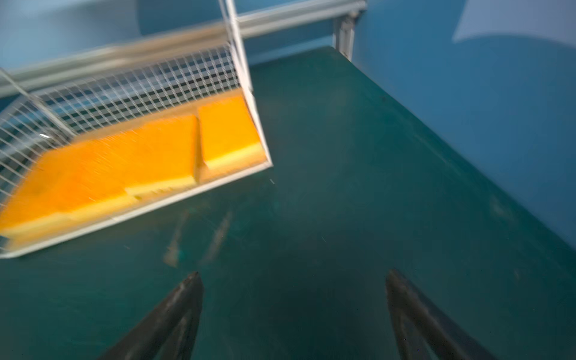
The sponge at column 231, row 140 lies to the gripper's left.
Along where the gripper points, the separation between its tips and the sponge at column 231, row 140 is 178 mm.
